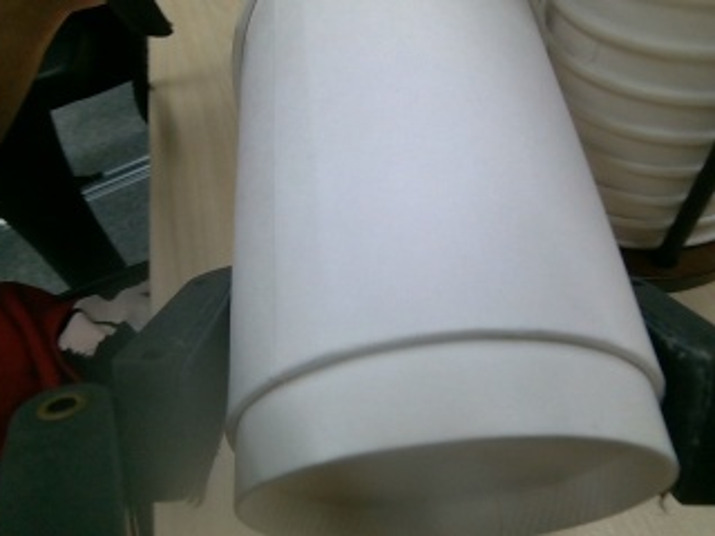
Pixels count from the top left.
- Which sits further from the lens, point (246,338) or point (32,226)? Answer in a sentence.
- Given point (32,226) and point (246,338), the farther one from the lens is point (32,226).
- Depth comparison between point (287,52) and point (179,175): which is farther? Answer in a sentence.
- Ranking point (287,52) and point (179,175) by depth, the farther comes out as point (179,175).
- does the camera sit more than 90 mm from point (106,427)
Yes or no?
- no
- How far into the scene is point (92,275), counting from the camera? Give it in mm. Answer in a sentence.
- Relative to the camera, point (92,275) sits at a depth of 468 mm.
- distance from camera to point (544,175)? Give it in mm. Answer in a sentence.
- Measured from the camera, point (544,175) is 67 mm away.
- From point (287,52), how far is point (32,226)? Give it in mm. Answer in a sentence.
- The direct distance between point (287,52) and point (32,226) works out to 418 mm.
